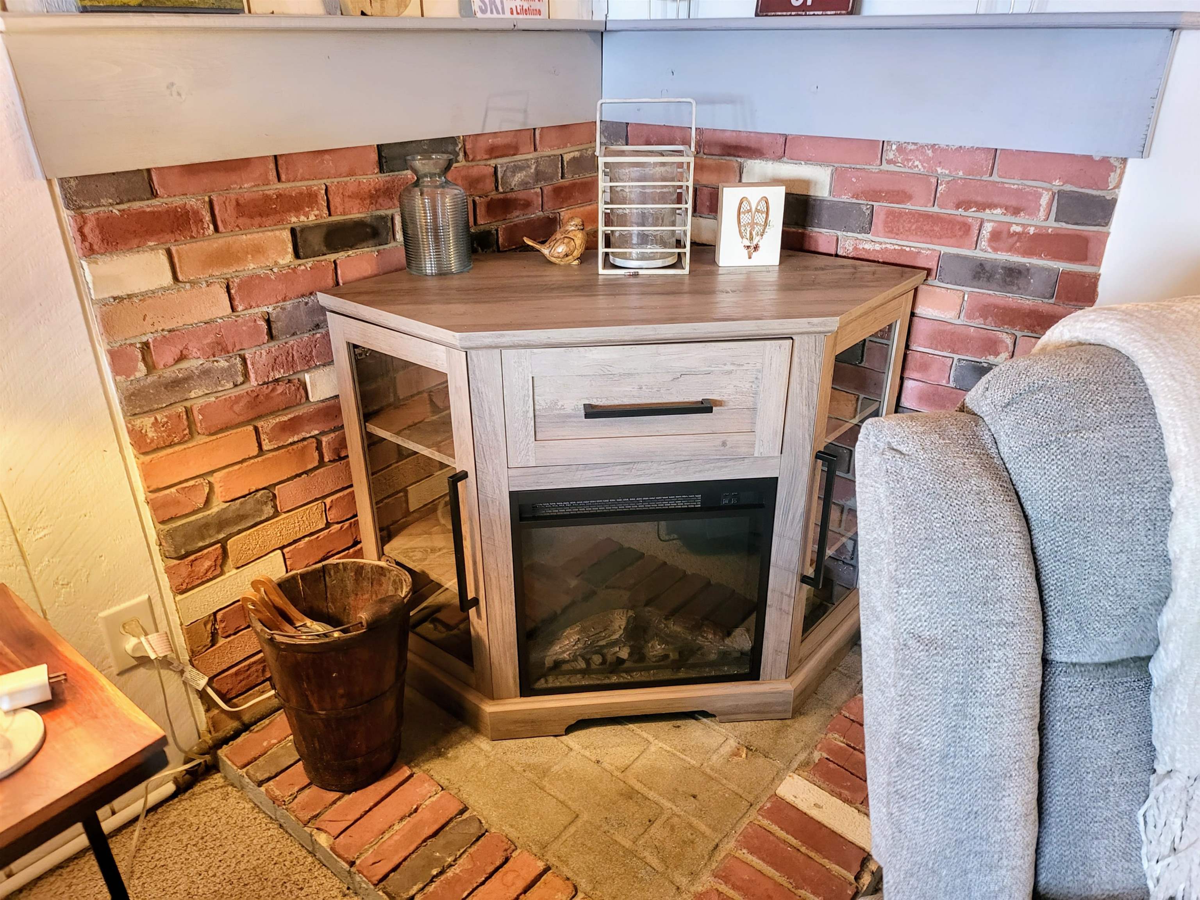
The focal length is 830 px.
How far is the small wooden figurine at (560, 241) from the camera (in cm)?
159.5
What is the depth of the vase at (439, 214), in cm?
153.4
